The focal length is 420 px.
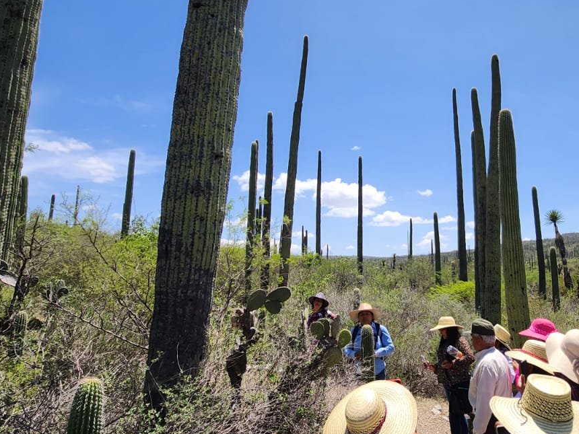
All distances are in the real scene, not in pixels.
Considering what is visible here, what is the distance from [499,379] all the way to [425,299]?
10633 mm

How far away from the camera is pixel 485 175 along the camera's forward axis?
32.6 feet

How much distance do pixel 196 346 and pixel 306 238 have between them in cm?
3123

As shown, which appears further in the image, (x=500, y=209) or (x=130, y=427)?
(x=500, y=209)

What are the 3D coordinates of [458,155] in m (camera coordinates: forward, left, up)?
(15.60, -6.77, 2.43)

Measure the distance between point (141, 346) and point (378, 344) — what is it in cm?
271

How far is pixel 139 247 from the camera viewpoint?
6.72 meters

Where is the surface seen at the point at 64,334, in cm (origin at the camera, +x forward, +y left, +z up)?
(465, 202, -111)

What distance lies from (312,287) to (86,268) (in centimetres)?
477

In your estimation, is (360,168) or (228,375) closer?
(228,375)

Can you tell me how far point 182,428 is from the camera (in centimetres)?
324

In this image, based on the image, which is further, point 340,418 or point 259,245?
point 259,245

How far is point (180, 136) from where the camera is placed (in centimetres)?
390

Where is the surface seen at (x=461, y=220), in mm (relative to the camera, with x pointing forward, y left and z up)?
(16316, -7181, -154)

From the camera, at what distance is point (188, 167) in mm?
3861

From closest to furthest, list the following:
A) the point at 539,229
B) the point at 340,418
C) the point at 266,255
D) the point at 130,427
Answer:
the point at 340,418, the point at 130,427, the point at 266,255, the point at 539,229

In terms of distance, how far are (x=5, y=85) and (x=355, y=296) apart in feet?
29.1

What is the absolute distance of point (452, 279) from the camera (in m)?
22.9

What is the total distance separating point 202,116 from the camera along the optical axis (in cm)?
390

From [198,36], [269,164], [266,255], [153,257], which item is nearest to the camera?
[198,36]

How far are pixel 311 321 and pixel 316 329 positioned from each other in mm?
482

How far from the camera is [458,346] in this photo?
4432 mm

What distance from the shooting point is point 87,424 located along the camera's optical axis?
2.79m
